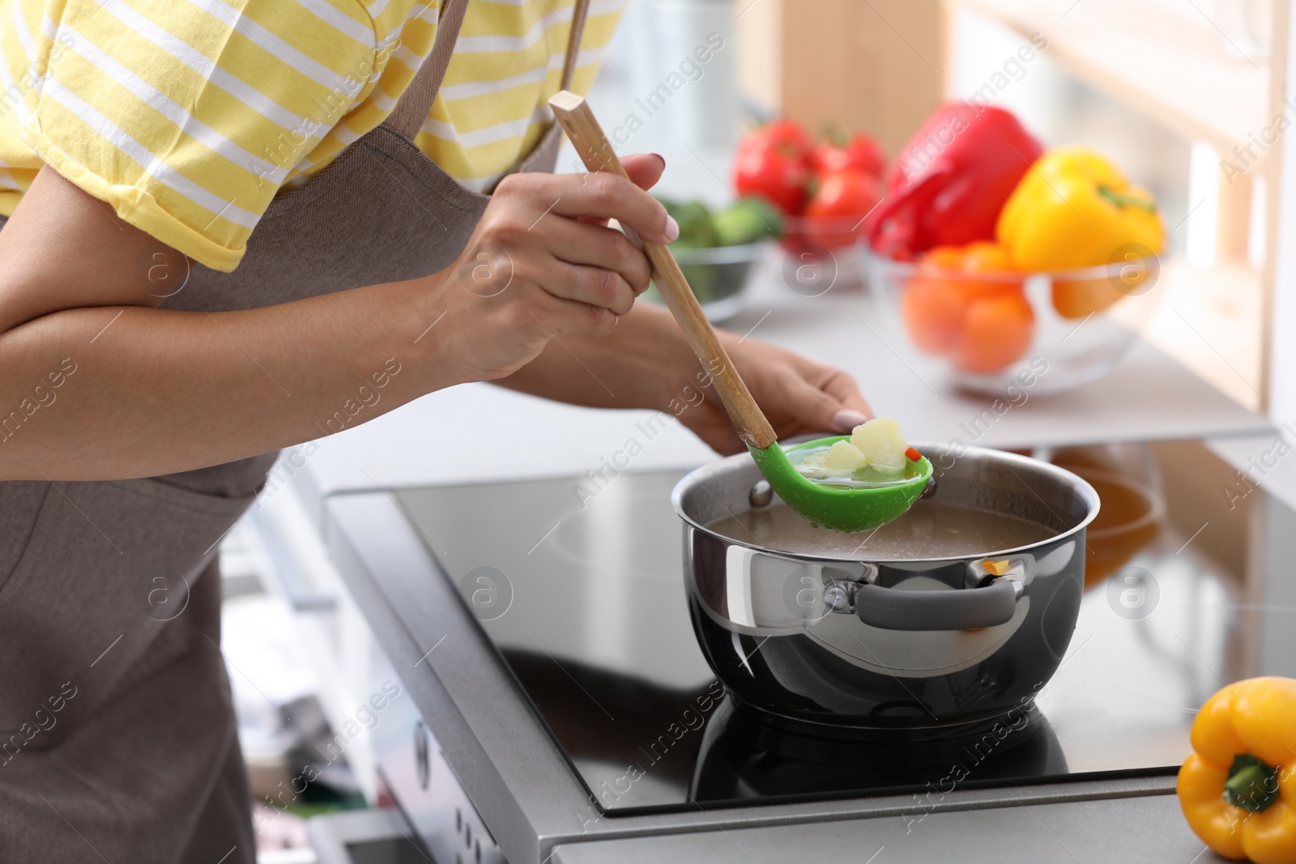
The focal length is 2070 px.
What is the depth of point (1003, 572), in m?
0.995
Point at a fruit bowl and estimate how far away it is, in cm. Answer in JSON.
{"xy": [1017, 319], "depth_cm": 149.4}
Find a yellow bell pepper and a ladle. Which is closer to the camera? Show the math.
Yellow bell pepper: pixel (1076, 213), depth ~ 148.9 cm
Ladle: pixel (729, 378), depth ~ 106.9 cm
Compare the depths: 106.9 < 148.9
Closer to the camera: ladle
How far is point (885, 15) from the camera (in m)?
2.121
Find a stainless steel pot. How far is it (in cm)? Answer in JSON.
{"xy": [889, 604], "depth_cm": 99.0}
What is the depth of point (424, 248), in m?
1.151
